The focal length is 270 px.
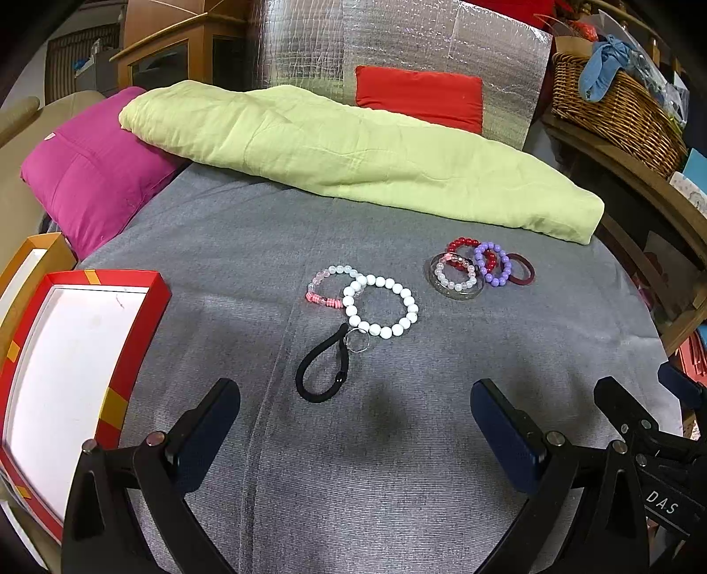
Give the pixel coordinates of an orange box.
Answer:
(26,261)

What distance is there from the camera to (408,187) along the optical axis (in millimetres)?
358

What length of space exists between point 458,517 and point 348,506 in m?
0.07

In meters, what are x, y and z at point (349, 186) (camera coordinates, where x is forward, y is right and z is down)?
(0.359, -0.005, -0.166)

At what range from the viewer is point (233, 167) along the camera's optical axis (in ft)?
1.10

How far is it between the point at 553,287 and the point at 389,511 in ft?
1.05

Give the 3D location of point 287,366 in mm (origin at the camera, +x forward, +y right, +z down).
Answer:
(193, -48, 46)

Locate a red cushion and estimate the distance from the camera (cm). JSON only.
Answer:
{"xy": [420, 94], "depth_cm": 62.3}

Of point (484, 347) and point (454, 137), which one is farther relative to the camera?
point (454, 137)

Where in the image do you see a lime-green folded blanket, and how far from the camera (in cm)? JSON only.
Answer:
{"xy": [353, 153], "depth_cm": 32.6}

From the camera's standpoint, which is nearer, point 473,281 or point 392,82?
point 473,281

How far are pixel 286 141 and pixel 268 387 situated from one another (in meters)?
0.31

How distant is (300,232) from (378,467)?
254 mm

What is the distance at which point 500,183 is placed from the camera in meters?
0.36

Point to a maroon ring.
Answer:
(521, 270)

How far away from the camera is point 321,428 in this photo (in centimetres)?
16.4

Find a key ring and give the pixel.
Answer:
(321, 369)

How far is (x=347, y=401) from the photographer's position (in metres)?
0.18

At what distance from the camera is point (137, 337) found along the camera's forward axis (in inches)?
6.49

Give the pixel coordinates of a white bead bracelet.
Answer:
(381,305)

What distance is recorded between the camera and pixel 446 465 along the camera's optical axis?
149 millimetres

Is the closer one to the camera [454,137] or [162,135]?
[162,135]

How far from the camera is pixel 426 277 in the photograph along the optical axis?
0.27 meters
